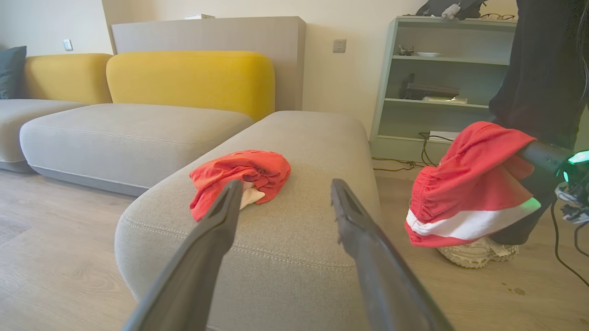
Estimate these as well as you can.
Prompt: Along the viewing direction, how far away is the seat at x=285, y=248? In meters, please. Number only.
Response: 0.381

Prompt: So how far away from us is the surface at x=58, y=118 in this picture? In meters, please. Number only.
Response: 1.098

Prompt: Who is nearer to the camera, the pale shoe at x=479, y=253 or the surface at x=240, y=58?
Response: pale shoe at x=479, y=253

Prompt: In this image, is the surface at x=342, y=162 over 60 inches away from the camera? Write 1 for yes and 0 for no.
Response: 0

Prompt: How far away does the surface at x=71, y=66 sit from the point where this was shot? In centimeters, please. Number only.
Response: 149.2

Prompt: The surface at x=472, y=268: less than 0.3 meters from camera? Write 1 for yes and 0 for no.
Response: 0

